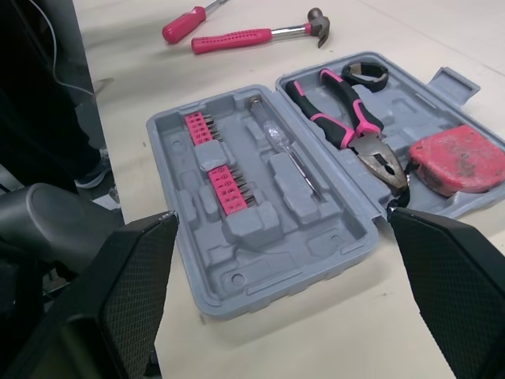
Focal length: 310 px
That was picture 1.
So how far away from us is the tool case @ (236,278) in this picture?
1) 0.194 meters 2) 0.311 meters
1) 0.194 meters
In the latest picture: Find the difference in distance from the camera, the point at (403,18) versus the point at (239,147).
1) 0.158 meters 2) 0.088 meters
1) 0.158 meters
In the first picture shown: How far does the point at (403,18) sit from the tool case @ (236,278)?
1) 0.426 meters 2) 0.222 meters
1) 0.426 meters
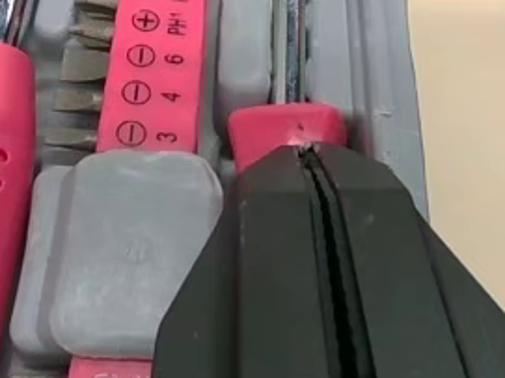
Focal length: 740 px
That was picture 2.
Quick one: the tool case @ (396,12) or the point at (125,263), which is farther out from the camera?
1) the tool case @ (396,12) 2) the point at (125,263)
1) the tool case @ (396,12)
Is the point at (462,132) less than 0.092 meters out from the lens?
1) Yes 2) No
2) No
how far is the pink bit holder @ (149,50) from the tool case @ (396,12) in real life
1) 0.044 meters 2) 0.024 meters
1) 0.044 meters
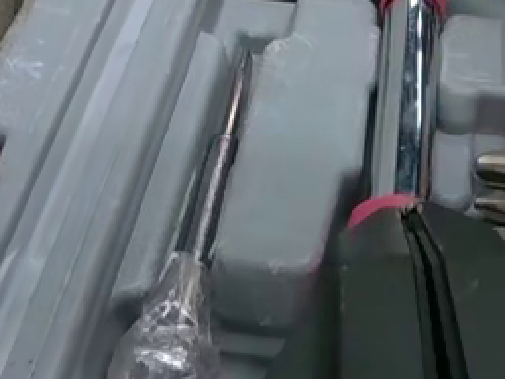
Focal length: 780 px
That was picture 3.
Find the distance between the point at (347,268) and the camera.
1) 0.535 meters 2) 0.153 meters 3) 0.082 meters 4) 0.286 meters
3) 0.082 meters
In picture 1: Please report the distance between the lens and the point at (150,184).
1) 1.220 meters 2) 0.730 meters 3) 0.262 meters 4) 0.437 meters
3) 0.262 meters
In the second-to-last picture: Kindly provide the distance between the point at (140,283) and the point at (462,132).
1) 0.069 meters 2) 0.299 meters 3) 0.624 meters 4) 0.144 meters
1) 0.069 meters
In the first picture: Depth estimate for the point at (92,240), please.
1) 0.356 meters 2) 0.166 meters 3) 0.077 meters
1) 0.356 meters
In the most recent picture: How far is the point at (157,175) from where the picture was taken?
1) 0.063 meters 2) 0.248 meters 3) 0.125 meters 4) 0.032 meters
3) 0.125 meters
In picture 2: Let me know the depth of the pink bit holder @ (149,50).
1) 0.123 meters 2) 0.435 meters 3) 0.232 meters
1) 0.123 meters
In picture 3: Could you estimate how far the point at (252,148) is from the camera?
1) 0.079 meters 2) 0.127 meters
2) 0.127 meters
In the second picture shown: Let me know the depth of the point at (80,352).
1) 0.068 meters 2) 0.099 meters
2) 0.099 meters
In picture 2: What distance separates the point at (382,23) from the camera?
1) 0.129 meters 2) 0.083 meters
1) 0.129 meters
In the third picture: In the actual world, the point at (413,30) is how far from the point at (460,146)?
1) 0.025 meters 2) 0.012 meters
1) 0.025 meters
